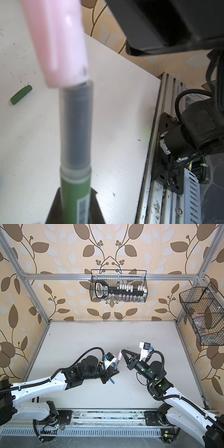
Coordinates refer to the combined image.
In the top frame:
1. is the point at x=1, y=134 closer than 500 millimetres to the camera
Yes
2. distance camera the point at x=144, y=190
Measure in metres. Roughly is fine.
0.32 metres
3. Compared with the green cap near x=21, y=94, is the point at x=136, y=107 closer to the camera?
No
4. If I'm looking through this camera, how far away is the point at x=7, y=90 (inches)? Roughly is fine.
11 inches
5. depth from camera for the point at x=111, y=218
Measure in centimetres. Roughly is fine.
26 centimetres
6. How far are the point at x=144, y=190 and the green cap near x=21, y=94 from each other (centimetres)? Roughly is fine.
32 centimetres
